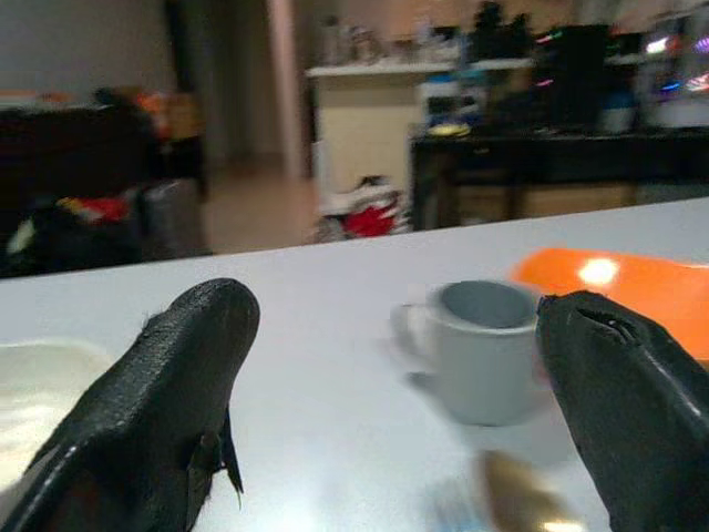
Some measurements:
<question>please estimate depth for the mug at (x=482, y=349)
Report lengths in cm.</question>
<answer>29.1 cm</answer>
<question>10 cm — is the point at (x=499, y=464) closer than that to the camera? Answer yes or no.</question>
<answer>No</answer>
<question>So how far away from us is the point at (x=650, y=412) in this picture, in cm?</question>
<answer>6.6 cm</answer>
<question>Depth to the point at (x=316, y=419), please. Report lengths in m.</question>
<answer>0.334 m</answer>
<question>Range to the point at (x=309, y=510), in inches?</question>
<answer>10.4 in</answer>
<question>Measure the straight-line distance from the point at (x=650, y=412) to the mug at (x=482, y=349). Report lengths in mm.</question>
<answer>229 mm</answer>
